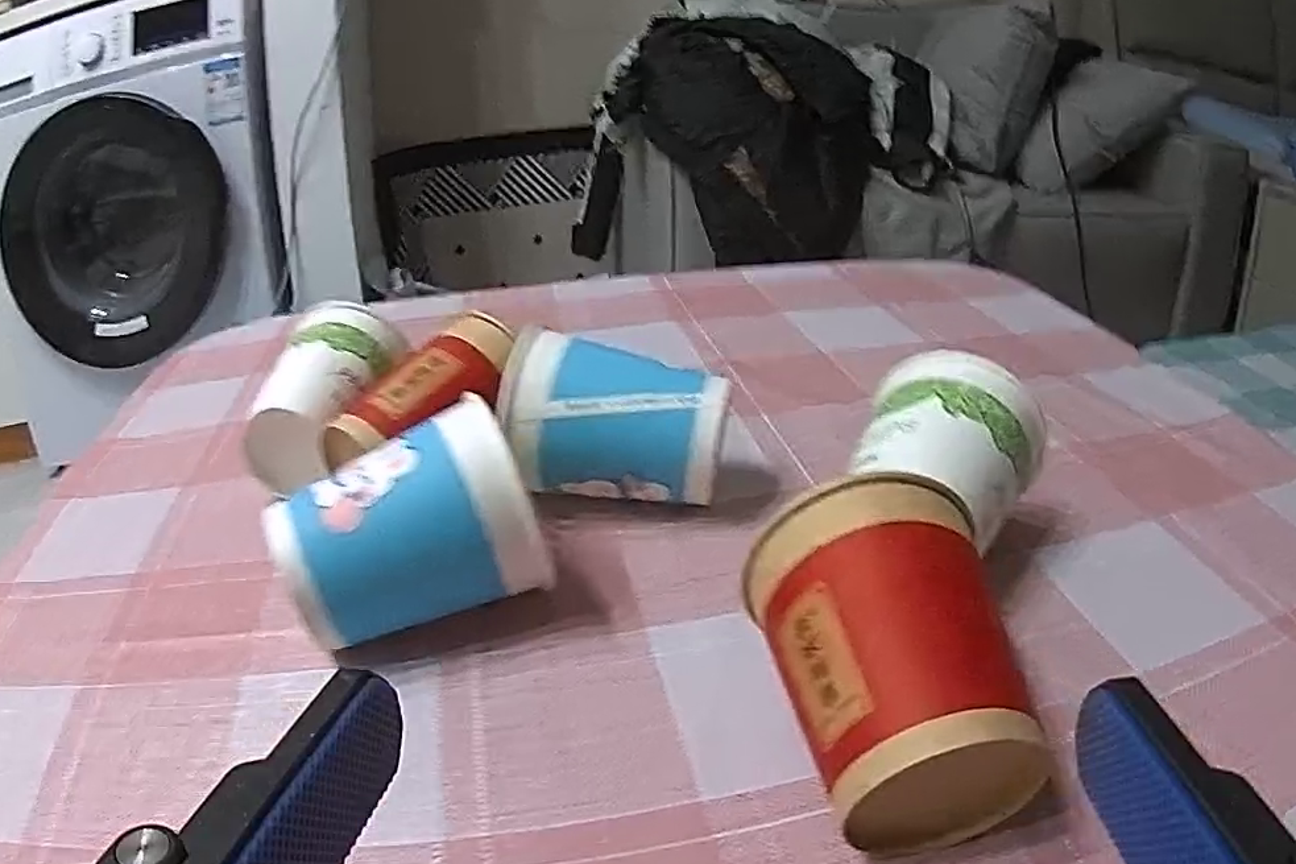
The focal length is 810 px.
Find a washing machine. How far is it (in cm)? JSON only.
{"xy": [116, 129], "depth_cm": 101.8}
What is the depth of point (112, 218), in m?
1.18
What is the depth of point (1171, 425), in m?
0.41
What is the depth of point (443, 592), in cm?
25.4
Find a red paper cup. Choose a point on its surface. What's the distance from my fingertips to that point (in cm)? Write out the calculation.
Where the fingertips would meet: at (735, 655), depth ≈ 13.1 cm
Red paper cup: at (864, 582), depth ≈ 20.3 cm
Forward = object depth - fingertip depth = 20.3 - 13.1 = 7.2 cm
Right of the fingertips ≈ 3.3 cm
Down from the fingertips ≈ 0.0 cm
Distance = sqrt(forward^2 + right^2 + down^2) = sqrt(7.2^2 + 3.3^2 + 0.0^2) = 7.9 cm
